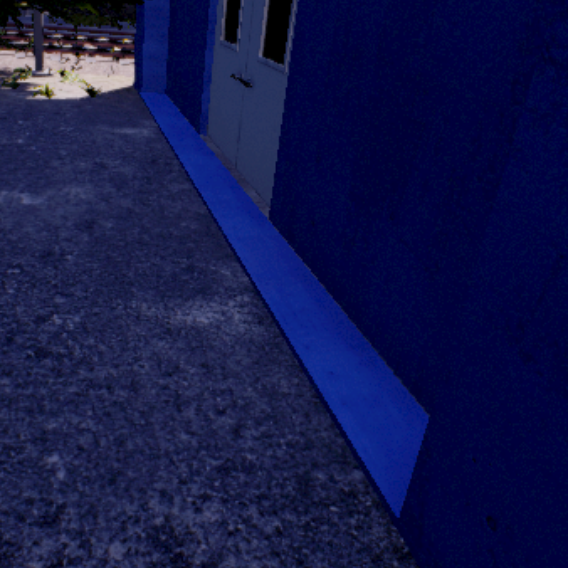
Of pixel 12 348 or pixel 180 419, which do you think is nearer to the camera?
pixel 180 419

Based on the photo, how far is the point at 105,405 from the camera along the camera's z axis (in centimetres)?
277

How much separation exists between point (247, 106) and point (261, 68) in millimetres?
548

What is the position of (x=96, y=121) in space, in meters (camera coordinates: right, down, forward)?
(-2.80, -2.43, 7.51)

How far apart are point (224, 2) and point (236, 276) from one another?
4073 mm

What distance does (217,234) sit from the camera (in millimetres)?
4721

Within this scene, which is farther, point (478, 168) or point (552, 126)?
point (478, 168)

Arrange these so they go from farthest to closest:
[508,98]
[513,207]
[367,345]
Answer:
1. [367,345]
2. [508,98]
3. [513,207]

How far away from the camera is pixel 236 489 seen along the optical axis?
250cm

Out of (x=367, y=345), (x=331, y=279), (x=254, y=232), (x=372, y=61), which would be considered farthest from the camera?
(x=254, y=232)

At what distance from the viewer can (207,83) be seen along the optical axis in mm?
7061

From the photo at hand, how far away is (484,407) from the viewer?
1.92 metres

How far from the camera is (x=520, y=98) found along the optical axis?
2.25 m

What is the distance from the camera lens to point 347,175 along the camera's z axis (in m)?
3.62

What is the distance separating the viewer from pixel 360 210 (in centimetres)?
350

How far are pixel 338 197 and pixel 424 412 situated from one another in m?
1.49

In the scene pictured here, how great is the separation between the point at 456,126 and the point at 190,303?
204 centimetres

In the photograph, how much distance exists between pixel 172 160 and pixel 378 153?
3766 millimetres

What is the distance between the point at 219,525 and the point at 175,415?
626mm

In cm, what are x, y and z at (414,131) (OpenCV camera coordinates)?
(70, -84, 291)

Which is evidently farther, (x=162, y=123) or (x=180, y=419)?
(x=162, y=123)

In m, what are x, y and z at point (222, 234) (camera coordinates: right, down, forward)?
(-0.55, -0.46, 4.71)

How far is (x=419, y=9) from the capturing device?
2.76m
